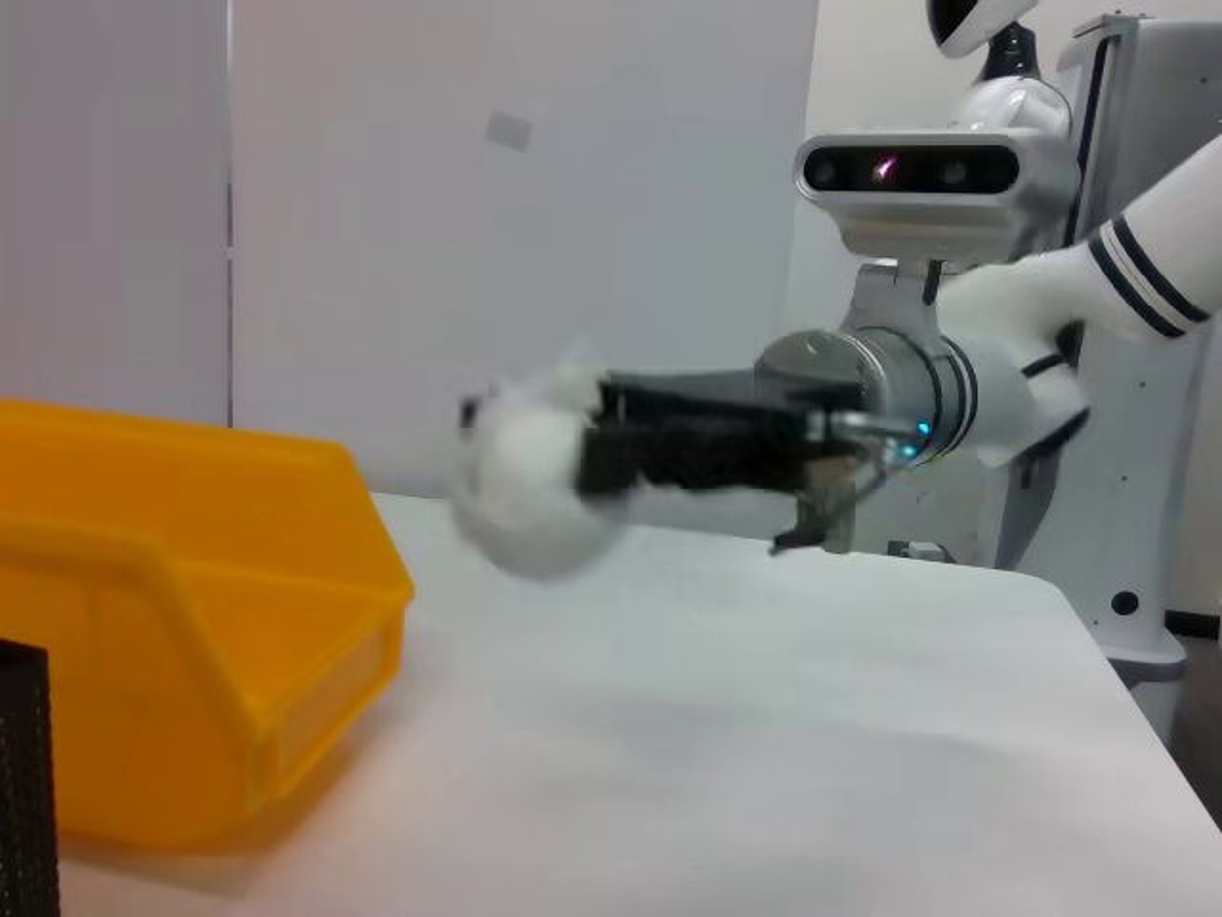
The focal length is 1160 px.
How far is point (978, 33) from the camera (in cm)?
196.0
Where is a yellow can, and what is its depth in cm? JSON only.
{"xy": [170, 593], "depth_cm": 37.0}
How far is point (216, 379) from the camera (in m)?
0.868
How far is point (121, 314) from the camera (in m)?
0.729
